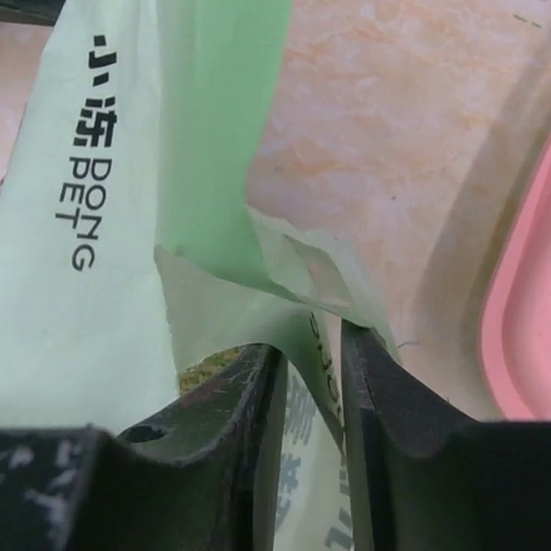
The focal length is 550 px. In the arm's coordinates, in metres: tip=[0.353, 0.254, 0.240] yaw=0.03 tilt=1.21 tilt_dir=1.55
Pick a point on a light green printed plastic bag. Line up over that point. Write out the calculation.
Light green printed plastic bag: pixel (128, 274)
Going straight down, the gripper lands at: (316, 328)
Error right in the image ≈ -0.051 m
Error up in the image ≈ 0.013 m
Image right, in the arm's axes = (cos(yaw), sin(yaw)) = (cos(0.03), sin(0.03)) = (1.000, 0.030)
Image up, in the arm's axes = (-sin(yaw), cos(yaw)) = (-0.030, 1.000)
Move = error right · image right + error up · image up = -0.051 · (1.000, 0.030) + 0.013 · (-0.030, 1.000) = (-0.051, 0.011) m
Target = tip + move = (0.353, 0.254) + (-0.051, 0.011) = (0.302, 0.265) m
Distance to move = √((-0.051)² + 0.011²) = 0.052 m
Lined up before the move (within 0.02 m)? 0.052 ≥ 0.02, so no
